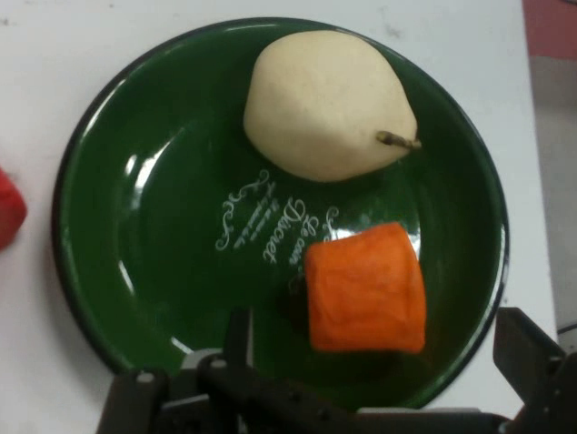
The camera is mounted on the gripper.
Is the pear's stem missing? No, its stem is still attached.
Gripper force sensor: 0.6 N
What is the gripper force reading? 0.6 N
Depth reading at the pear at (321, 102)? 25.9 cm
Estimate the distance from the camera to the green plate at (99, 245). 26.6 cm
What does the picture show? A green plate with a dark rim holds a pale pear and an orange chunk on a white surface, with a black gripper at the bottom and part of a red object at the left edge.
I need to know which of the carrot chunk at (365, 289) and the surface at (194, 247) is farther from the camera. the surface at (194, 247)
